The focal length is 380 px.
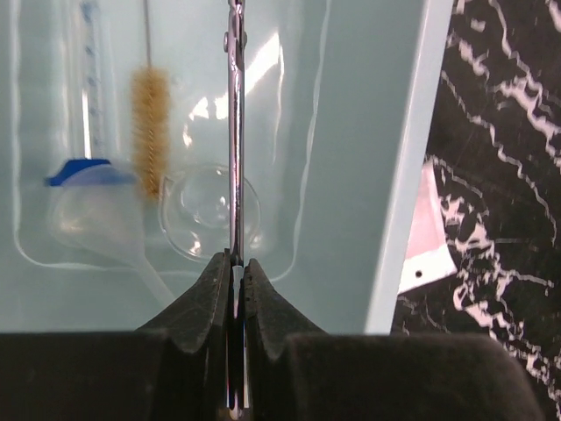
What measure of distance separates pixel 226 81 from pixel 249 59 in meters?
0.022

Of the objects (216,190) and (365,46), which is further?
(216,190)

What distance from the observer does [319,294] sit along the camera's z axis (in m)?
0.208

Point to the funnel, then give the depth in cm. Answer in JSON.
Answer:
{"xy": [102, 220], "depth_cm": 24.7}

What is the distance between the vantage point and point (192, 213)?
27.2 cm

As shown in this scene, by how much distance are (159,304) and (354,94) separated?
152 mm

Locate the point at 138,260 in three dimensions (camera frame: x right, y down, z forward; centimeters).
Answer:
(-9.6, 3.4, 24.7)

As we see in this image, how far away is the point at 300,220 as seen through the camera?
0.256 m

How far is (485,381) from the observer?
0.108 feet

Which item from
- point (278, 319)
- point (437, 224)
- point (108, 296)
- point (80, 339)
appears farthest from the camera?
point (437, 224)

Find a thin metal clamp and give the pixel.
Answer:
(235, 132)

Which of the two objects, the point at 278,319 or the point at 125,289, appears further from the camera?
the point at 125,289

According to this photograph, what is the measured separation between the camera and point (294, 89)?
26.6 centimetres

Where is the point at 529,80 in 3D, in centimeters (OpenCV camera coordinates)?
(19.0, -10.0, 30.9)

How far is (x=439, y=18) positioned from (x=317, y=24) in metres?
0.126

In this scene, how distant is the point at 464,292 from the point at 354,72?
0.233 m

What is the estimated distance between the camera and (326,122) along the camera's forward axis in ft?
0.731

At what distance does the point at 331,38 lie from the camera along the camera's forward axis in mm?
226

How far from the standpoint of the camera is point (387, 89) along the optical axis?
0.159 m
